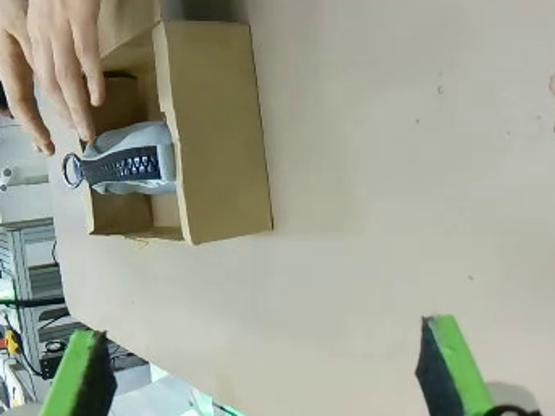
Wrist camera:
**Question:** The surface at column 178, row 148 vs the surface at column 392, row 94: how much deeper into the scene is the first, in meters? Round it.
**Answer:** Around 0.08 m.

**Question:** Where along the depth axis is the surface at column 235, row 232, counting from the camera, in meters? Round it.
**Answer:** Around 0.49 m.

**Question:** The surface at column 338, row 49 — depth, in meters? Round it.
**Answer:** Around 0.41 m.

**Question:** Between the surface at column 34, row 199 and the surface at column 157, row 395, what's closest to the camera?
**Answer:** The surface at column 157, row 395.

